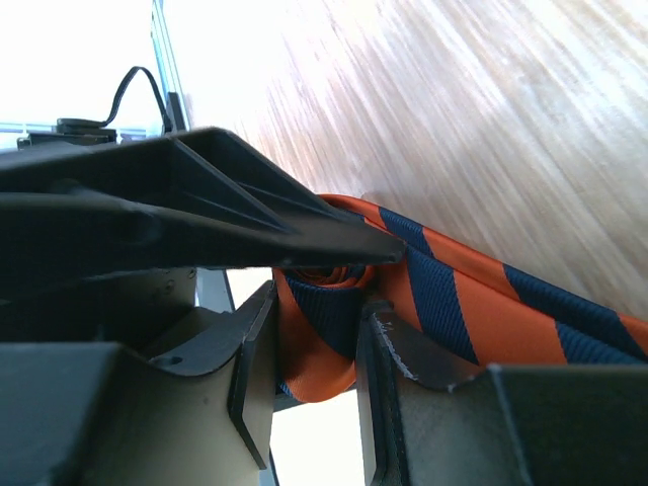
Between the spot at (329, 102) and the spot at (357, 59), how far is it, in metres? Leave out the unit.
0.026

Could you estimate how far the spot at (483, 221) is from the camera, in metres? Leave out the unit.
0.113

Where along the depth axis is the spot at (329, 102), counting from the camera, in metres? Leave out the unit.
0.180

